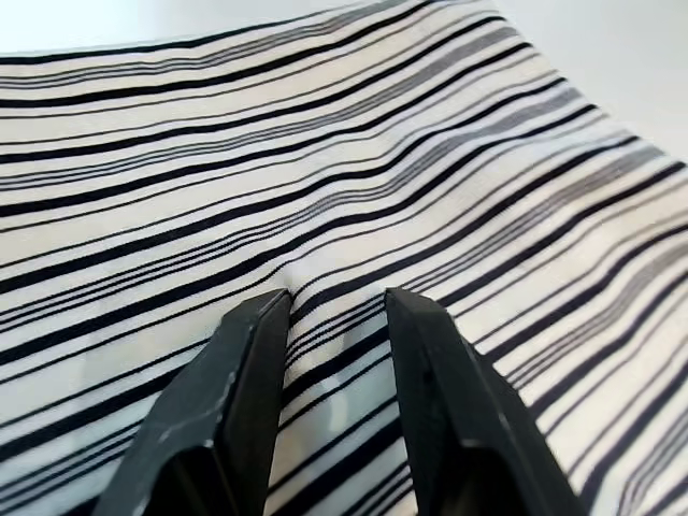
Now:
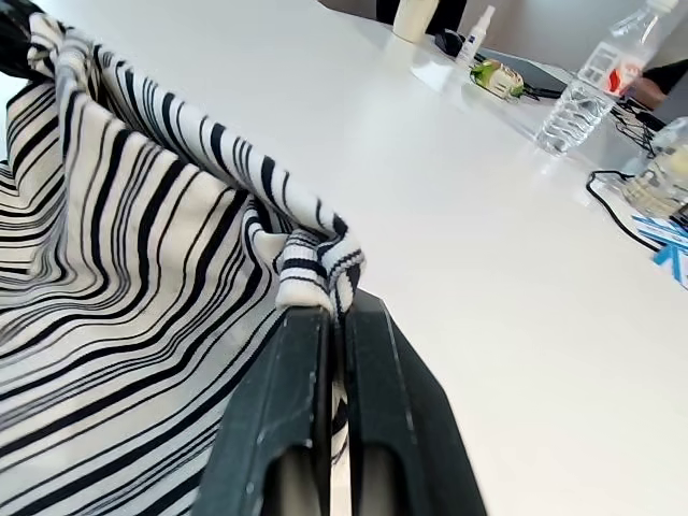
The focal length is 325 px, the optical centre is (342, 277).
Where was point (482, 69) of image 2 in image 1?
out of view
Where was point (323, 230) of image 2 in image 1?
moved
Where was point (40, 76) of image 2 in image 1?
out of view
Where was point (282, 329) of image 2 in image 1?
on the gripper
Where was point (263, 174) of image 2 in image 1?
moved
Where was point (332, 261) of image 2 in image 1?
moved
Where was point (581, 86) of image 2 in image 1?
out of view
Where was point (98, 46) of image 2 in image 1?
out of view
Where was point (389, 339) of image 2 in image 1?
on the gripper
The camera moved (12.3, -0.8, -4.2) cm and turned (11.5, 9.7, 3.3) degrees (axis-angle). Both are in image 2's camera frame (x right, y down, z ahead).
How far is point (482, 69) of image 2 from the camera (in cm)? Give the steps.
Same point in image 1: out of view, so can't triangulate
Depth by eye ≈ 67.9 cm
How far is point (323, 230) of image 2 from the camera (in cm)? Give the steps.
Same point in image 1: it moved, so can't triangulate
Depth by eye ≈ 8.8 cm
